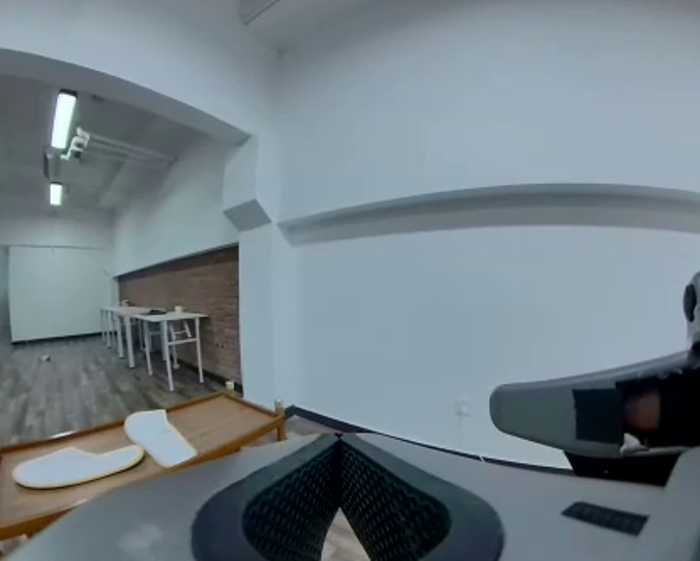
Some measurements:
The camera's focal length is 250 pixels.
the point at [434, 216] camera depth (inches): 55
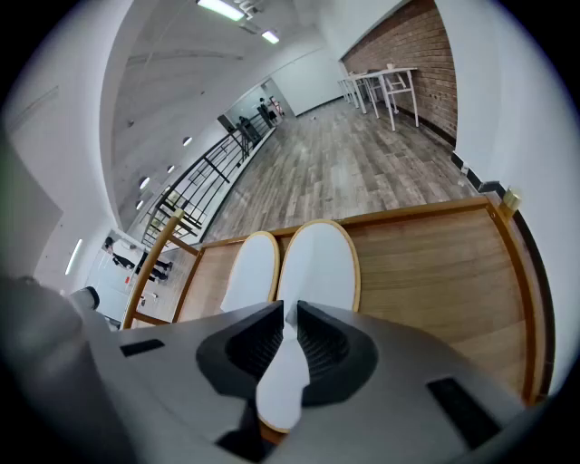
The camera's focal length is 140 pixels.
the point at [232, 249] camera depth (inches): 12
